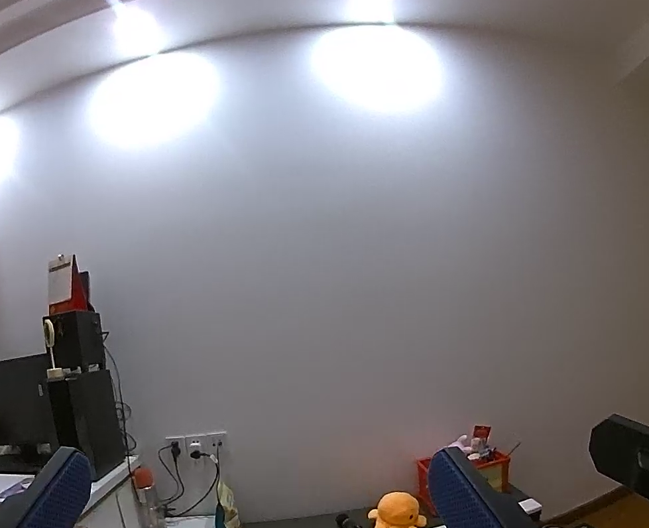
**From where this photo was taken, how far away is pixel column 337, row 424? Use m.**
roughly 1.478 m

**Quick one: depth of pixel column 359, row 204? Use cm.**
roughly 165.0 cm

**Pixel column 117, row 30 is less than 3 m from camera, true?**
yes

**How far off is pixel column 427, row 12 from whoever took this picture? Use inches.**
roughly 70.0 in

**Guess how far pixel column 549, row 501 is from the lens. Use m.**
roughly 1.505 m

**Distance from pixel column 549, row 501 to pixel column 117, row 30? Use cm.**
roughly 294.3 cm

